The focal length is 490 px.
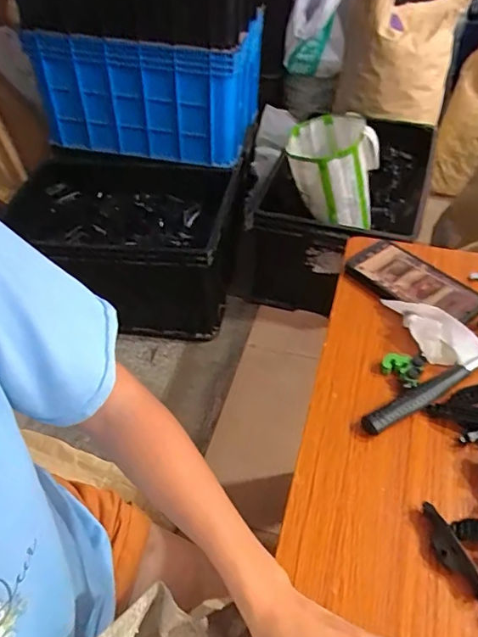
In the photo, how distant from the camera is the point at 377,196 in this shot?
151.4 centimetres

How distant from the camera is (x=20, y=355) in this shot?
12.06 inches

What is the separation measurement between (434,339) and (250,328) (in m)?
0.931

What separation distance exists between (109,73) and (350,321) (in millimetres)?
1222

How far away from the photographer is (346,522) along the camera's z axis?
41.1 centimetres

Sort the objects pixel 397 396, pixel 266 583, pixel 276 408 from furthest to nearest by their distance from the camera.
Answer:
pixel 276 408 > pixel 397 396 > pixel 266 583

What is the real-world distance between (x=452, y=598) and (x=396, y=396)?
192mm

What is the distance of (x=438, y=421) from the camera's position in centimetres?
48.3

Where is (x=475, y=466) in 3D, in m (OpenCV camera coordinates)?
(0.220, 0.140, 0.450)

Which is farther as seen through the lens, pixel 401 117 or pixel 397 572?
pixel 401 117

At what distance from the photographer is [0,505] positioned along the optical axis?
0.291m

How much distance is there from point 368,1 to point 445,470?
187.1 cm

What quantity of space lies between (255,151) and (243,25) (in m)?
0.511

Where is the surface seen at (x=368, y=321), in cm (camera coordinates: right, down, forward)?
(15.2, 0.5, 58.5)

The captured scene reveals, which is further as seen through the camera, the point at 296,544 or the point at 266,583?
the point at 296,544

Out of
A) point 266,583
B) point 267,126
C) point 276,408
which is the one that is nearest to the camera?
point 266,583

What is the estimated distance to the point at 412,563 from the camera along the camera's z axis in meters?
0.388

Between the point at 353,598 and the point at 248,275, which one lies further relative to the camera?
the point at 248,275

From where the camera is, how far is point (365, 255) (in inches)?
25.88

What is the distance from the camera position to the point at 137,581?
0.518 metres

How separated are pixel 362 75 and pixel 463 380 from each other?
1454 mm

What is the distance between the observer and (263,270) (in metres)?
1.512

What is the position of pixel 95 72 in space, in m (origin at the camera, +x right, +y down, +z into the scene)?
(-0.411, -0.695, 1.473)
